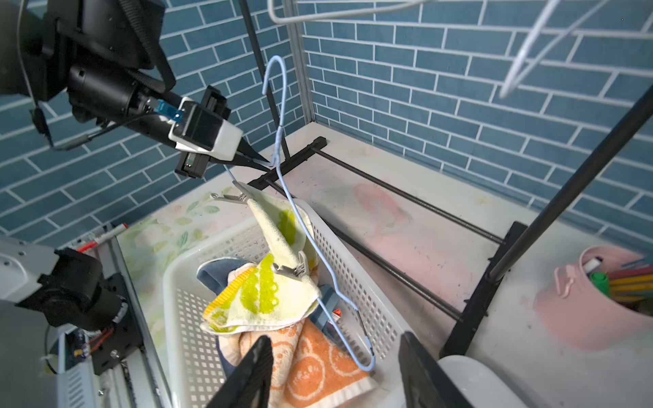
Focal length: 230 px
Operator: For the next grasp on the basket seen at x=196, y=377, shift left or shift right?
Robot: left
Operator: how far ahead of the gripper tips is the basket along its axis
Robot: 0.11 meters
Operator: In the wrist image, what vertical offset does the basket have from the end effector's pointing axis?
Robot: 0.23 meters down
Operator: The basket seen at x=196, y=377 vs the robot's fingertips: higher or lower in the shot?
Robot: lower
